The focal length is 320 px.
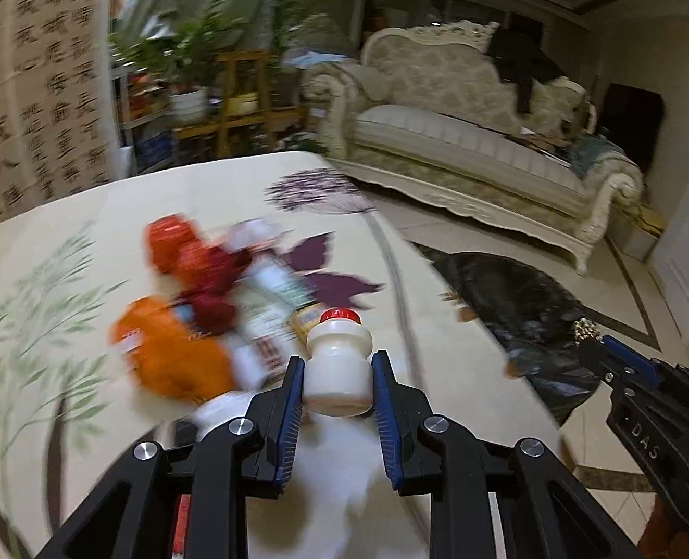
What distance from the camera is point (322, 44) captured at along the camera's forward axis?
279.6 centimetres

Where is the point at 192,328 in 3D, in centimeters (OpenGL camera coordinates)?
(-9.1, -2.9, -17.5)

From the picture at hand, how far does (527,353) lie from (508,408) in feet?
0.73

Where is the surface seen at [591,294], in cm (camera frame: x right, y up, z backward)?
(131.8, -7.1, -133.0)

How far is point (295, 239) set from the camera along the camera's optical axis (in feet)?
0.93

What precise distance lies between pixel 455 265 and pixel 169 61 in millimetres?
1265

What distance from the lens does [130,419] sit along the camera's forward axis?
0.464ft

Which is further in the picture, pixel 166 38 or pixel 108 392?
pixel 166 38

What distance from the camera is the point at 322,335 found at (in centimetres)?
11.8

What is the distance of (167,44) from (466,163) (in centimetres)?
142.6

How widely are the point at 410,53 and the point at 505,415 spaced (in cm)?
221.9

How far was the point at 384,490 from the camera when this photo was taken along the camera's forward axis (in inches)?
5.32

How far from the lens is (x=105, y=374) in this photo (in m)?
0.16

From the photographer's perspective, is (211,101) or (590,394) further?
(211,101)

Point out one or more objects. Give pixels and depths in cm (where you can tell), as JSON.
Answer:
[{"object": "black bag", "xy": [526, 312], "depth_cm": 44.1}, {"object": "foil ball", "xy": [586, 328], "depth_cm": 16.5}, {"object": "table", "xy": [73, 229], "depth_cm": 27.1}, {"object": "calligraphy screen", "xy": [11, 93]}, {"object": "red cap", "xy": [340, 313], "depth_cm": 12.6}]

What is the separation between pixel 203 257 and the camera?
7.92 inches

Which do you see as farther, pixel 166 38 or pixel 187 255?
pixel 166 38

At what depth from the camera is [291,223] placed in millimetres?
304
